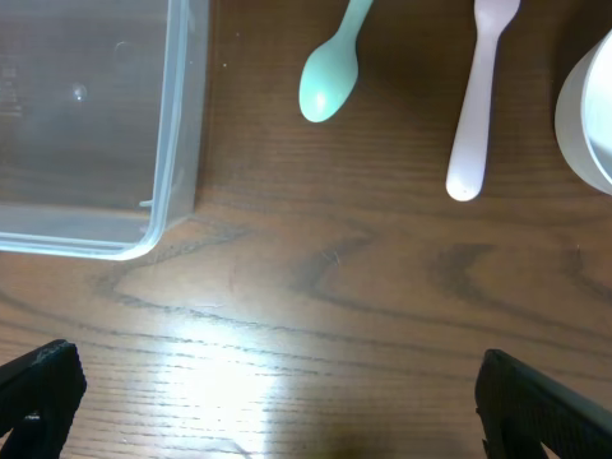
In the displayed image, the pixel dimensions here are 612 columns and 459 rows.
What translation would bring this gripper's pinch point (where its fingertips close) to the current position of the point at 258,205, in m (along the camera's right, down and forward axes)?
(-0.024, -0.050, 0.180)

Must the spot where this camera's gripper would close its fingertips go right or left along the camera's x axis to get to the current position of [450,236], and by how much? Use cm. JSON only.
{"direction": "right", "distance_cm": 10.1}

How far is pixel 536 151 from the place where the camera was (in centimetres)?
27.3

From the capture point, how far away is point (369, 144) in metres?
0.272

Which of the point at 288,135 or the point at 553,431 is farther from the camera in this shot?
the point at 288,135

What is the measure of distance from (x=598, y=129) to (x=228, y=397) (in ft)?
0.976

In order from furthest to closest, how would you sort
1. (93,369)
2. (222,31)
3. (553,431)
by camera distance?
(93,369) → (222,31) → (553,431)

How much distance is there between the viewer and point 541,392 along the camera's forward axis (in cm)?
7.7

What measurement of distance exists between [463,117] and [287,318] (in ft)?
0.564

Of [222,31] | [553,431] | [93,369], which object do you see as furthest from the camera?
[93,369]

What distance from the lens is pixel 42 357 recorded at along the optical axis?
78 mm

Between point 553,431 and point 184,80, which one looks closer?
point 553,431

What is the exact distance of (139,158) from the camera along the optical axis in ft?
0.888

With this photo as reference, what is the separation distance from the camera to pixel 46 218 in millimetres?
274

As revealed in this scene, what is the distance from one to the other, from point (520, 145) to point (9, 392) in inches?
11.39

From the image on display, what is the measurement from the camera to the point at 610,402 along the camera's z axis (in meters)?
0.288

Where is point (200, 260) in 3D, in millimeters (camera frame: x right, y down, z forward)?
(-72, 21, 278)

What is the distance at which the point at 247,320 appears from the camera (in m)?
0.282

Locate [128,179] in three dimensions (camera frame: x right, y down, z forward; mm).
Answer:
(-121, -34, 272)

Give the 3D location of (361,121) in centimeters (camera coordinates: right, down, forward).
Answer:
(3.5, -7.0, 27.1)

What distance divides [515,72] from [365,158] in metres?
0.107

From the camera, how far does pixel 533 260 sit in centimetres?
27.9

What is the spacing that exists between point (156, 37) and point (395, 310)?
0.241 m

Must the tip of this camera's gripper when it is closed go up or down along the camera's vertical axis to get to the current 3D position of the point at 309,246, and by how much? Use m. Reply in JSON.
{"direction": "up", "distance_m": 0.023}

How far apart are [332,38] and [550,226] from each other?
18.4cm

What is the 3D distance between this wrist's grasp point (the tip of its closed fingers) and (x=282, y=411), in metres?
0.214
